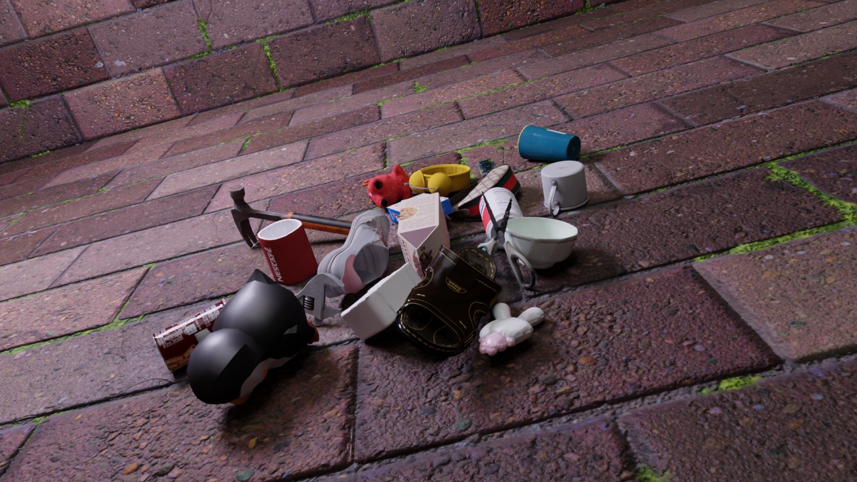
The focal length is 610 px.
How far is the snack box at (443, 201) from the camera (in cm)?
122.4
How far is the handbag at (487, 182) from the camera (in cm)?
123.5
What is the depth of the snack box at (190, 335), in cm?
98.0
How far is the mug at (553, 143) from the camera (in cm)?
135.4
